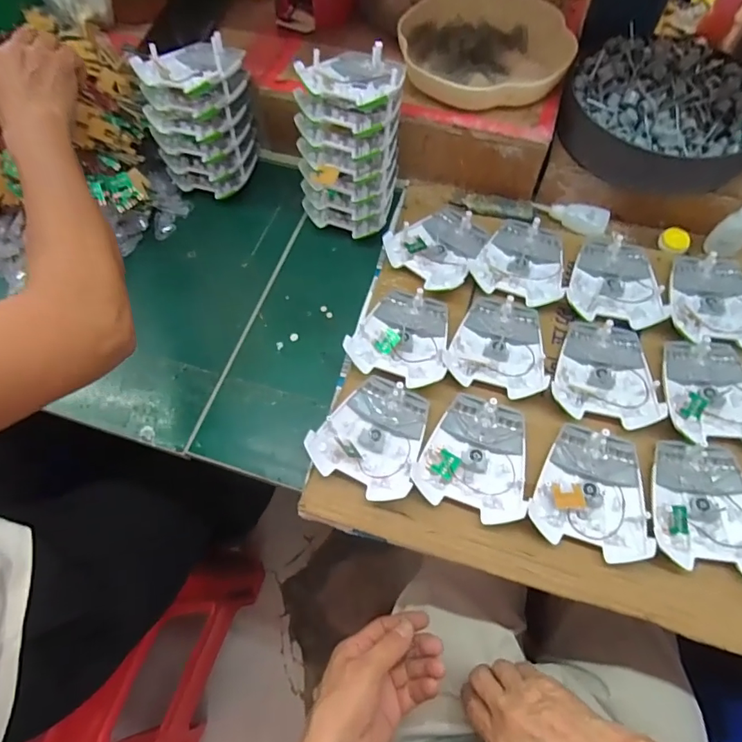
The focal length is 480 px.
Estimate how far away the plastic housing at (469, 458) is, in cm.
44.5
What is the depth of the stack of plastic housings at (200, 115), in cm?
57.5
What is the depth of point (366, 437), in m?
0.444
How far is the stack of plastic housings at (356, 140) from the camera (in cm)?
53.8
